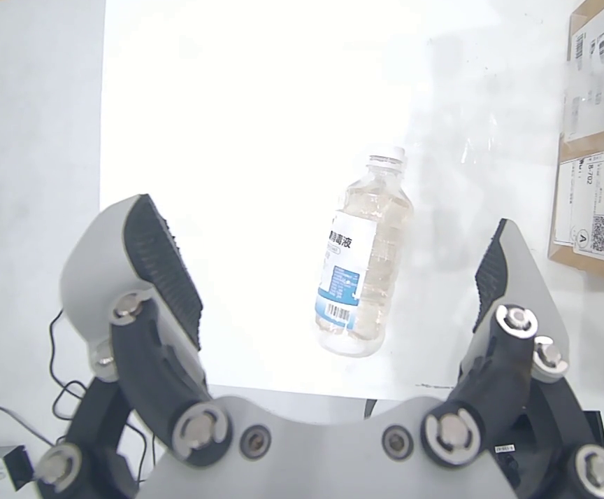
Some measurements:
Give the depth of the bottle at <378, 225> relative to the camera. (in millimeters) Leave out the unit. 265
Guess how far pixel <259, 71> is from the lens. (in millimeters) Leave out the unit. 328
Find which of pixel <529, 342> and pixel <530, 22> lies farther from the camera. pixel <530, 22>
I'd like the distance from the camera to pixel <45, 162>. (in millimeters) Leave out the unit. 1059
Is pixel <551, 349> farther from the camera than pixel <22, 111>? No
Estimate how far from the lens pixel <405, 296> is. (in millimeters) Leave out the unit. 336
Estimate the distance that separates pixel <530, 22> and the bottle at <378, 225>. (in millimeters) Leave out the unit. 253
